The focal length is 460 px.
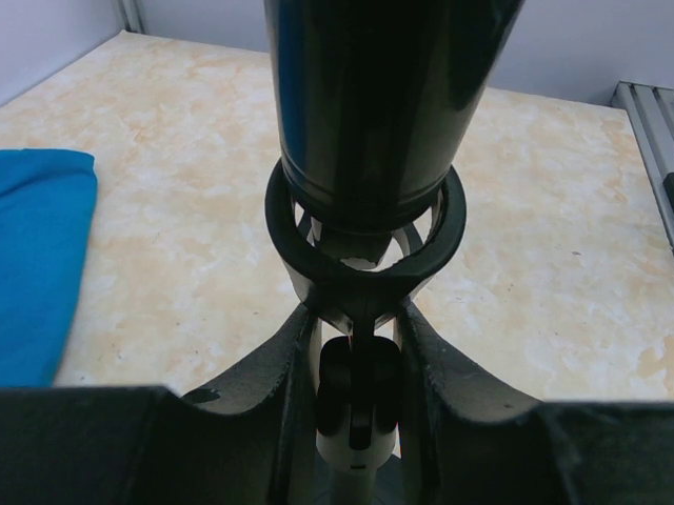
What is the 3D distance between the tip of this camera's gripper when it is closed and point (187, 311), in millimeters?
220

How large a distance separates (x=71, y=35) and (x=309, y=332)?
0.710 m

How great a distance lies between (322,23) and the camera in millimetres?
53

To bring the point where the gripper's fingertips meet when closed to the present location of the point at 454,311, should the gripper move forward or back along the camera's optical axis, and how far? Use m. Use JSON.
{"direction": "forward", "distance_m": 0.188}

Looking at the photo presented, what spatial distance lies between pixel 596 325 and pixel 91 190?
1.422 feet

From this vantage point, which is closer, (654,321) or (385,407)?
(385,407)

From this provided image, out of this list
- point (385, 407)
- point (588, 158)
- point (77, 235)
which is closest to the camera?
point (385, 407)

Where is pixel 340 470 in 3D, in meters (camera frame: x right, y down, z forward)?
(0.001, 0.060, 0.125)

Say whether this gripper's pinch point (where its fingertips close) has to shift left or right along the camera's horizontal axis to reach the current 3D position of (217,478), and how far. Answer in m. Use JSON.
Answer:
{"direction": "left", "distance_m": 0.020}

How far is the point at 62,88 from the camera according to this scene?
1.831ft

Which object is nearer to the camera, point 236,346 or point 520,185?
point 236,346

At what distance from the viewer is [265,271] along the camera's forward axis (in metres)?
0.363

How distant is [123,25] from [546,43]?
62.8cm

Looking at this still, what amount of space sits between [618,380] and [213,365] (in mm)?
274

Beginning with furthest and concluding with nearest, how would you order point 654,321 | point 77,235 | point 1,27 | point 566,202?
point 1,27, point 566,202, point 77,235, point 654,321

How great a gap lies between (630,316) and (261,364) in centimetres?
34.2

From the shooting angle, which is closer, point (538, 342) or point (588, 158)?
point (538, 342)

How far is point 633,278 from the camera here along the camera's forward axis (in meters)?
0.362

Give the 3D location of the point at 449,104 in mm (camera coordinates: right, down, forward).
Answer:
(15, -20, 60)

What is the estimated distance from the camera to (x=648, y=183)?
450 mm

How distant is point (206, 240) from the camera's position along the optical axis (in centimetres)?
38.5

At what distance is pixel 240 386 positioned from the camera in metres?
0.080

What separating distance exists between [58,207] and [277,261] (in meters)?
0.186

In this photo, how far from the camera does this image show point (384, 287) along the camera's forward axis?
0.091 meters

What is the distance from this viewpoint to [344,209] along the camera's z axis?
0.077 m

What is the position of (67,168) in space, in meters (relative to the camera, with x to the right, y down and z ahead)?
(-0.236, -0.074, 0.409)

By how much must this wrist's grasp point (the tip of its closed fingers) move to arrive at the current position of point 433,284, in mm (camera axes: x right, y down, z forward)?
(69, 6, 206)
